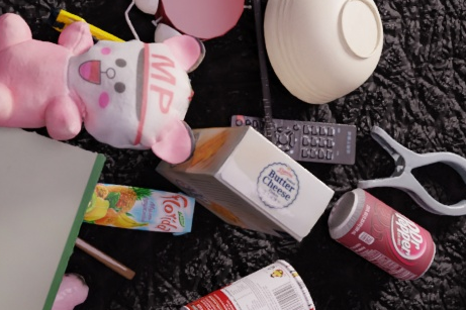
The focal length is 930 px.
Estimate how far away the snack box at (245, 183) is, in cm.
90.5
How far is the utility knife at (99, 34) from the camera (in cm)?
96.4
